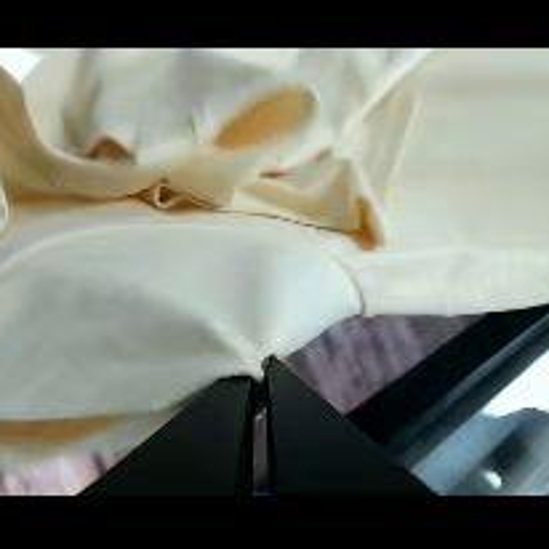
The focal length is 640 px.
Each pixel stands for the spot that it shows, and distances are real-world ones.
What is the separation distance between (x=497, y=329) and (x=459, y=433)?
0.120 meters

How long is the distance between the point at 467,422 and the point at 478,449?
1.16 inches

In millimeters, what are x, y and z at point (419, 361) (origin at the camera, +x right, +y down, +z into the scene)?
(135, 81, 597)

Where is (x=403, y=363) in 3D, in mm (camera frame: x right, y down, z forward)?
(118, 81, 585)

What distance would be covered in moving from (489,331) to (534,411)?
104 millimetres

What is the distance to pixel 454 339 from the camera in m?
0.625

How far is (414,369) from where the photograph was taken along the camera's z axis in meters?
0.593

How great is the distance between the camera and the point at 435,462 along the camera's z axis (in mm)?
588

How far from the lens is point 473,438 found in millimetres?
619

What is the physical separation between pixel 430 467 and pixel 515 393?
0.141m

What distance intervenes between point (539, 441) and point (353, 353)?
270 mm

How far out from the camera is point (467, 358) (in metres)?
0.635

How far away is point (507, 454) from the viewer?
2.125ft

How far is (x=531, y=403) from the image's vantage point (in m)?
0.675

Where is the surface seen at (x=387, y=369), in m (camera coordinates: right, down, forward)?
(0.101, 0.085, 0.574)

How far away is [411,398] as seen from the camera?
58.9 centimetres

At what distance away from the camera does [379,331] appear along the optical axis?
1.863ft

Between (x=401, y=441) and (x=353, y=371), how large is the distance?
0.282ft
